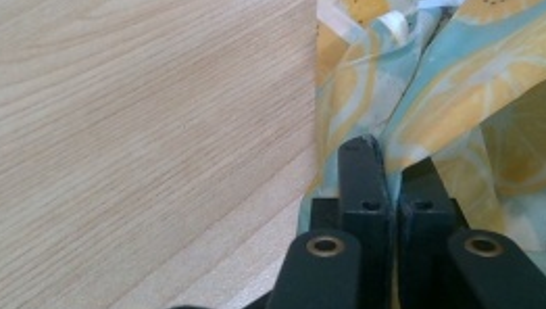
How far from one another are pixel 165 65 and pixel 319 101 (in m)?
0.06

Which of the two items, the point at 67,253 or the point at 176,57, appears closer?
the point at 67,253

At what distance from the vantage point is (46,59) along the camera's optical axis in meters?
0.18

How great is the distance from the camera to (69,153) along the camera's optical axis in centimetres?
16.1

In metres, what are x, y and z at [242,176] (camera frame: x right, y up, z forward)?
(-0.009, -0.007, 0.151)

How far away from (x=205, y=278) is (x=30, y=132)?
0.08 metres

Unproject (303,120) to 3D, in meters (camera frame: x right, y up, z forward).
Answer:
(0.011, 0.012, 0.158)

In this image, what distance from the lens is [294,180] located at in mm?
148

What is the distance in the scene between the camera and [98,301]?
13.9cm

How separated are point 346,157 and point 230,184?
61 millimetres

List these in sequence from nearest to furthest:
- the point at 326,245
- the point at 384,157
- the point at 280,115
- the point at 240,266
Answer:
1. the point at 326,245
2. the point at 384,157
3. the point at 240,266
4. the point at 280,115

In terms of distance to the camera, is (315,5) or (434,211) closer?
(434,211)

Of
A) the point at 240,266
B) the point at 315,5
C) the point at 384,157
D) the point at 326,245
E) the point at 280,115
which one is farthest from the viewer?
the point at 315,5

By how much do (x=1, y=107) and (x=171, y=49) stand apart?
0.203 ft

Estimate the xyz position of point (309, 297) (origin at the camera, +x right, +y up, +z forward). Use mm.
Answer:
(5, -19, 61)

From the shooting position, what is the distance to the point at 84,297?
5.51 inches

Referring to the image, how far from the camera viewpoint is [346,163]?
0.09 metres

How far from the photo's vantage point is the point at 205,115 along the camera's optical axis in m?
0.16

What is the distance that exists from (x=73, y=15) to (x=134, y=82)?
4.3cm

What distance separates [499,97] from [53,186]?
0.14 metres

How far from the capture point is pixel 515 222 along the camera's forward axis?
0.12m

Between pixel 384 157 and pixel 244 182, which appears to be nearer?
pixel 384 157

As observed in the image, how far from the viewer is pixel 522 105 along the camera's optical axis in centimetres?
12.5
